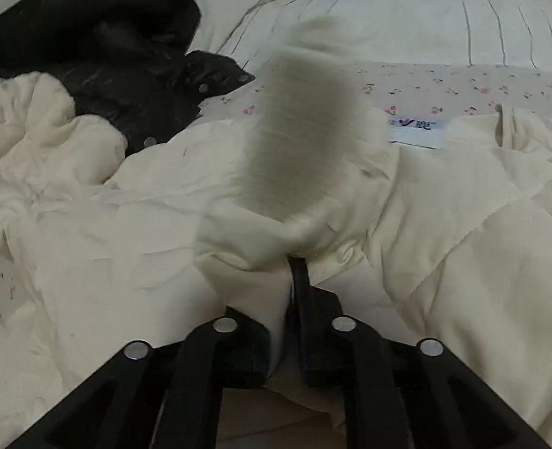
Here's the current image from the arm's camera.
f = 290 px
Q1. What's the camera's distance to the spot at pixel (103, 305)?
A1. 10.1 centimetres

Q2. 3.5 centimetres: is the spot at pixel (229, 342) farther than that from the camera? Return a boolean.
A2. true

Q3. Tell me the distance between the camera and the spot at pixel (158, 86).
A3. 30.7 centimetres

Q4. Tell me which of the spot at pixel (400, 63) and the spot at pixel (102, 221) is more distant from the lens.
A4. the spot at pixel (400, 63)

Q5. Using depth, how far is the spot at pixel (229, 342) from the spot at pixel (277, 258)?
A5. 4.5 centimetres

